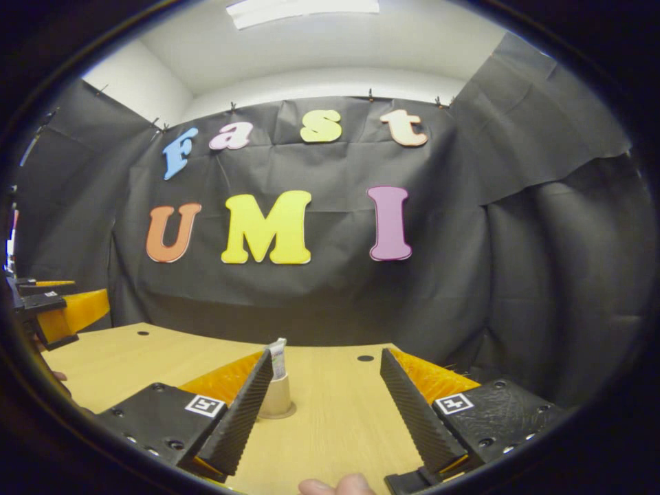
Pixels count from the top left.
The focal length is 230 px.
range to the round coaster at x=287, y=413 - 29.1 cm
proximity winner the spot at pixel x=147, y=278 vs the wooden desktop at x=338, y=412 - the wooden desktop at x=338, y=412
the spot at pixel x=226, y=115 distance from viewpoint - 100.3 cm
